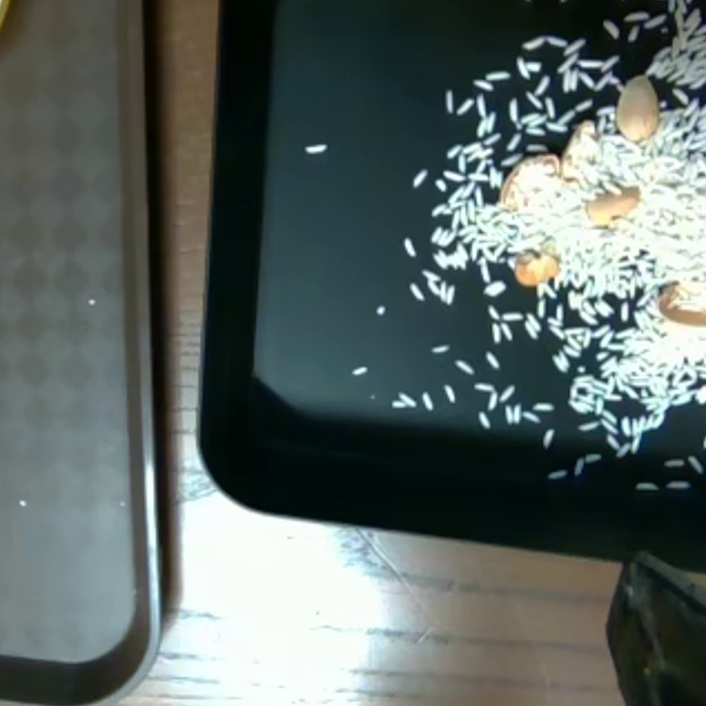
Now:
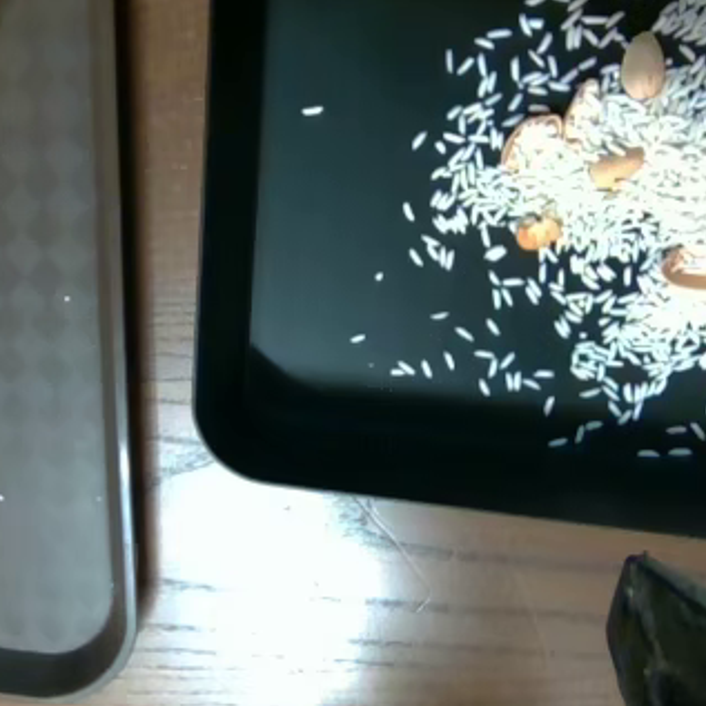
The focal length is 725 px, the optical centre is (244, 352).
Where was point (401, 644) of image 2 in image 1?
[403, 675]
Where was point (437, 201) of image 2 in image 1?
[438, 237]
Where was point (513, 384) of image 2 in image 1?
[513, 416]
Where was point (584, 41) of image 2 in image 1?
[580, 83]
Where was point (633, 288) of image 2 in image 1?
[630, 323]
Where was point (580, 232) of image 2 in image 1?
[578, 269]
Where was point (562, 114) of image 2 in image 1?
[559, 154]
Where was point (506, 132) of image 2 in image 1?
[505, 171]
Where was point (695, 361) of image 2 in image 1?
[692, 396]
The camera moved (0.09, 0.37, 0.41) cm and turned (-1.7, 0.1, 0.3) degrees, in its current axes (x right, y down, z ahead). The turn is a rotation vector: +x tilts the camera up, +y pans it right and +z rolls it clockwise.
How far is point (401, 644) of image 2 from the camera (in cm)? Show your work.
In image 1: (403, 675)
Lens distortion: small
Without the rotation = (403, 675) rotated by (1.7, -0.1, -0.3) degrees = (401, 649)
Parallax in y = 649 - 644 = 5 px, too small to triangulate
Depth by eye ~ 28.4 cm
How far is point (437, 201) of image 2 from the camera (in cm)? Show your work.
In image 1: (438, 237)
Lens distortion: small
Without the rotation = (438, 237) rotated by (1.7, -0.1, -0.3) degrees = (437, 214)
Parallax in y = 214 - 201 = 13 px
Pixels from centre = 214 - 352 = -138 px
Depth = (focal length * move down - pixels from centre * move ahead) / parallax = (725 * 0.37 - (-138) * 0.41) / 13 = (268.25 - (-56.58)) / 13 = 324.83 / 13 = 25.0 cm
